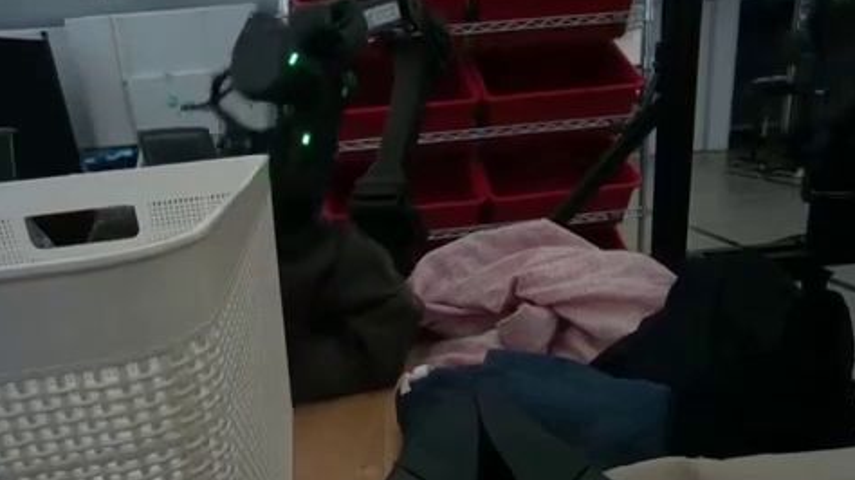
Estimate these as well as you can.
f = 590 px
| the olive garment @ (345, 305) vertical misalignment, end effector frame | Down: 112 mm |
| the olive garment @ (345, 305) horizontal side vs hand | Left |
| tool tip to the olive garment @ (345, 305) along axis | 399 mm |
